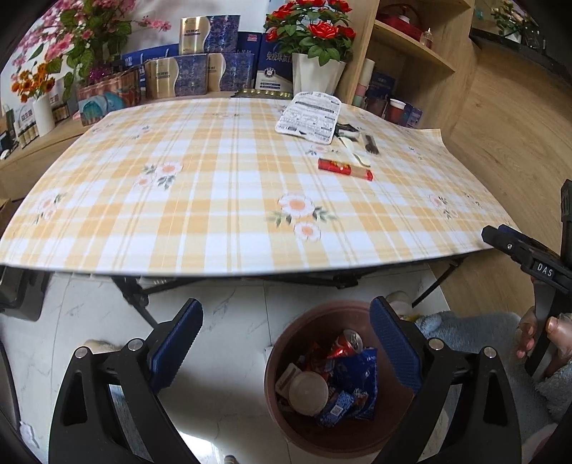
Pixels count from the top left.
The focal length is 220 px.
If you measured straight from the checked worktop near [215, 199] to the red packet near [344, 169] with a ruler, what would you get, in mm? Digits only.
185

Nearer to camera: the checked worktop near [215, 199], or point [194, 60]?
checked worktop near [215, 199]

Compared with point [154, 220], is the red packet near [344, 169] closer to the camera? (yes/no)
No.

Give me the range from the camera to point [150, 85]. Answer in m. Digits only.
0.567

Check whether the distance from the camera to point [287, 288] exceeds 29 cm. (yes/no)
Yes.

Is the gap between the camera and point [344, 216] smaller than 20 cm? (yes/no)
No.

